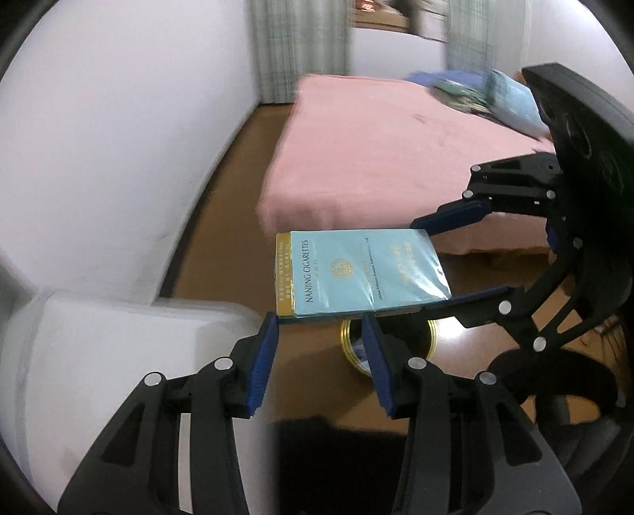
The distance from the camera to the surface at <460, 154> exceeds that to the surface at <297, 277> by 73.1 cm.
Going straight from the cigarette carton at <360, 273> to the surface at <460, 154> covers 104.4 cm.
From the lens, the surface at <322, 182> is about 68.2 cm away.
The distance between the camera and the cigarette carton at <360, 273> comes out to 13.1 cm.
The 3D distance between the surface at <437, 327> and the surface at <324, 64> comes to 281.5 cm.
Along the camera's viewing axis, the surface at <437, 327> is 82.2 cm out.
